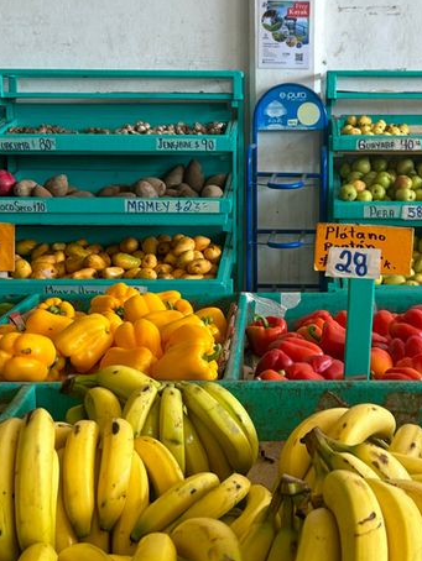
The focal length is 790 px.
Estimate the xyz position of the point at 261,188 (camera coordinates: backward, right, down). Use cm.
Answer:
(-559, 36, -66)

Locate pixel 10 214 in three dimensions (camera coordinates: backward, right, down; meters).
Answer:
(-4.78, -1.18, -0.40)

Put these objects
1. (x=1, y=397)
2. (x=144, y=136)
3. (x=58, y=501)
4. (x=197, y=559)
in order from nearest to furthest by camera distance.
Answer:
(x=197, y=559), (x=58, y=501), (x=1, y=397), (x=144, y=136)

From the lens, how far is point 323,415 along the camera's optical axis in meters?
1.74

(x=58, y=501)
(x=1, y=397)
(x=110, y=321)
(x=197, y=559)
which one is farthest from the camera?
(x=110, y=321)

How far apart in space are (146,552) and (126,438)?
0.31 metres

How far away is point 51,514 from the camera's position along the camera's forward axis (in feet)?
4.70

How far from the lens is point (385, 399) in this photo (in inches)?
81.6

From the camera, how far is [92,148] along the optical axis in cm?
495

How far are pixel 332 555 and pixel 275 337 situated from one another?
1606mm

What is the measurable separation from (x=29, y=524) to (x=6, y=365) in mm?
997

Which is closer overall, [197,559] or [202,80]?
[197,559]

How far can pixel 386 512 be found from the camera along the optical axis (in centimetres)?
124

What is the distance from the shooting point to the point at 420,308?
292 cm

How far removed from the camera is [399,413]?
209 centimetres

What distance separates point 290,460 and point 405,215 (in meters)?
3.23

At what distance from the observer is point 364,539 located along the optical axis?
45.4 inches

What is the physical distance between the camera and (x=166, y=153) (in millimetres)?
5464

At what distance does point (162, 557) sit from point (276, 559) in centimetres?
18

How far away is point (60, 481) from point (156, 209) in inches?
124

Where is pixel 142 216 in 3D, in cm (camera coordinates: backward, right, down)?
(-474, -40, -38)

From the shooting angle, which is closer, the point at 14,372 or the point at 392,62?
the point at 14,372
